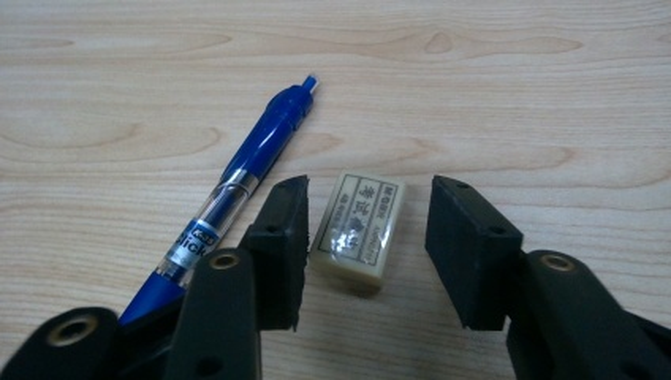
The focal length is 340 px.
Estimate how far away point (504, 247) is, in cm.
6.8
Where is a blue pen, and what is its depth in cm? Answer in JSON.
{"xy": [290, 106], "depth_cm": 13.5}
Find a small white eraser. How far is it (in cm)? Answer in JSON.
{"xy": [353, 239], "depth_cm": 10.0}
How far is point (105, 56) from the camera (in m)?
0.186
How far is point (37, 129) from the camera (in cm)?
16.3
